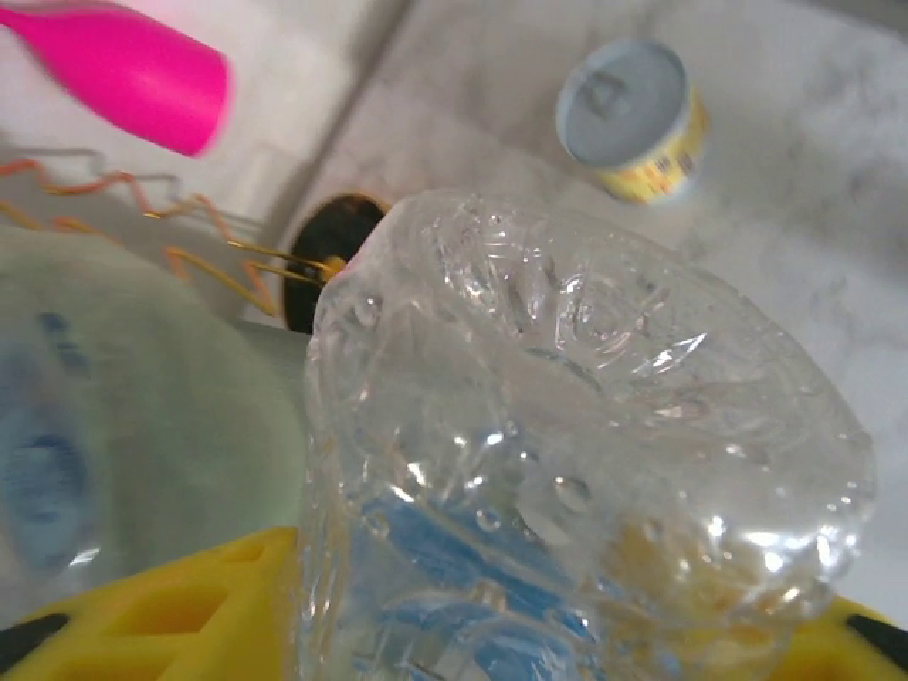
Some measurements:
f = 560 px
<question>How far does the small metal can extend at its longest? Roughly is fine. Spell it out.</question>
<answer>Nine centimetres.</answer>
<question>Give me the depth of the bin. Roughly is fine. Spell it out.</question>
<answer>Sixteen centimetres.</answer>
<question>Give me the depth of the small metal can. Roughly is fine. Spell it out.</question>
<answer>Thirty-one centimetres.</answer>
